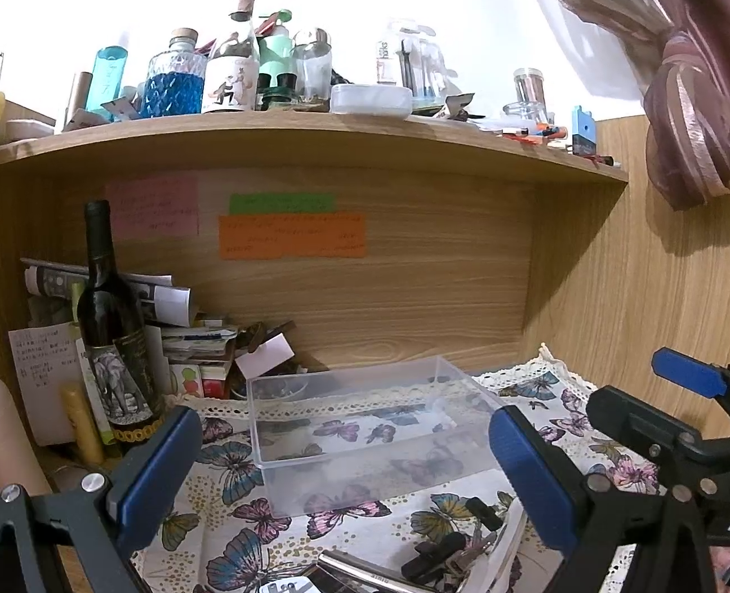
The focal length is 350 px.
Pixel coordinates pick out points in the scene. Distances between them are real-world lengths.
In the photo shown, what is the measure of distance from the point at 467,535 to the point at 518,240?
0.485 m

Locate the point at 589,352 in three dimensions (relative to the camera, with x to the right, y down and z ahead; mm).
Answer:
(345, 82, 445)

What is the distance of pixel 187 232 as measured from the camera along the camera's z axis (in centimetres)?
42.4

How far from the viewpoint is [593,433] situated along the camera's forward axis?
371 mm

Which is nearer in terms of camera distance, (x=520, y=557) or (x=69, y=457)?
(x=520, y=557)

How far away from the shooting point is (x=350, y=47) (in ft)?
1.432

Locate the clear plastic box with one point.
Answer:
(368, 430)

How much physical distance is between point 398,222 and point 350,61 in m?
0.267

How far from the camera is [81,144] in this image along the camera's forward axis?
0.190 metres

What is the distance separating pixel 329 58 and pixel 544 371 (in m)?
0.563

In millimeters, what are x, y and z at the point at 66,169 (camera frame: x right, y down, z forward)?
(-320, -144, 251)

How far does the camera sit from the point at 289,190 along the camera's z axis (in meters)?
0.452

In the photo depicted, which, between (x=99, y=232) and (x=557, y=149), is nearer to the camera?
(x=99, y=232)

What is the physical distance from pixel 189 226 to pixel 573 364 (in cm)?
61.2

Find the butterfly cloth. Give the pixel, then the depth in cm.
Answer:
(211,487), 28.0 cm

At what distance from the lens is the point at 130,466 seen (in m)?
0.066

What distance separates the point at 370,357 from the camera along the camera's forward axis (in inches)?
21.32

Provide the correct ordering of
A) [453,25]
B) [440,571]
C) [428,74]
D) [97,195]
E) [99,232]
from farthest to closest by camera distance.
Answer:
[453,25] → [428,74] → [97,195] → [99,232] → [440,571]

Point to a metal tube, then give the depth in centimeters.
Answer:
(379, 574), 19.5 centimeters

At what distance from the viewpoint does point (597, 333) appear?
431 millimetres
